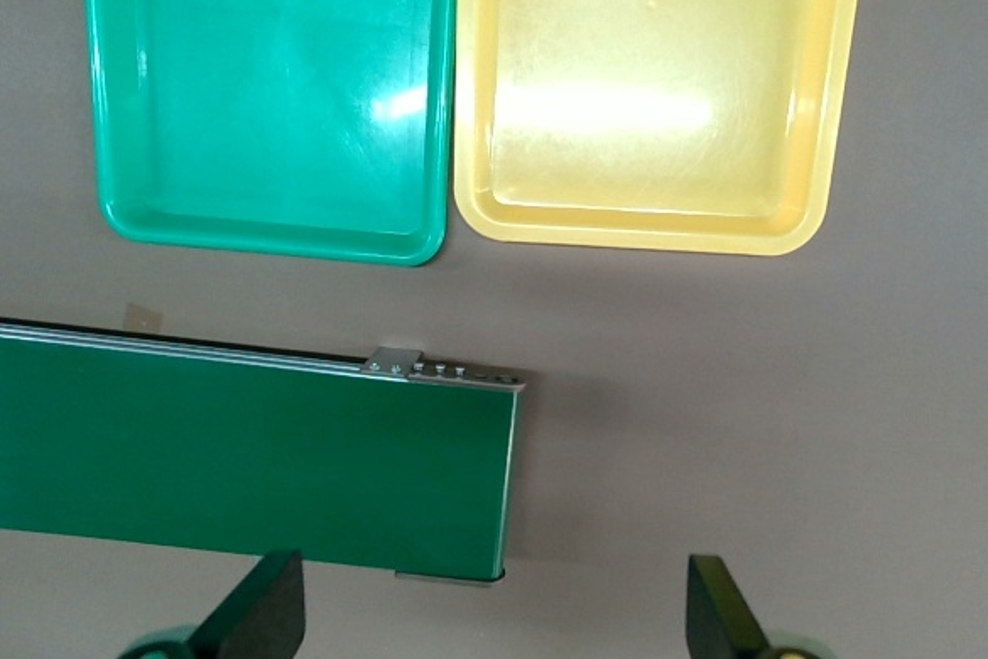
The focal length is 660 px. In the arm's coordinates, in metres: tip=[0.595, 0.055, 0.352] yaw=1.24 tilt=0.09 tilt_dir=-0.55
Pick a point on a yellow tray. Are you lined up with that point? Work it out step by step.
Yellow tray: at (651, 68)
Where the gripper would land: (535, 317)
Offset right in the picture ≈ 0.086 m
Offset up in the picture ≈ 0.182 m
Picture right, in the arm's axes = (cos(yaw), sin(yaw)) = (cos(1.24), sin(1.24)) = (0.325, 0.946)
Picture up, in the arm's axes = (-sin(yaw), cos(yaw)) = (-0.946, 0.325)
Move = offset right * picture right + offset up * picture up = 0.086 * (0.325, 0.946) + 0.182 * (-0.946, 0.325) = (-0.144, 0.141) m
Target = tip + move = (0.595, 0.055) + (-0.144, 0.141) = (0.451, 0.196) m
Distance to move = sqrt((-0.144)^2 + 0.141^2) = 0.202 m
Lined up (within 0.02 m)? 0.202 >= 0.02, so no
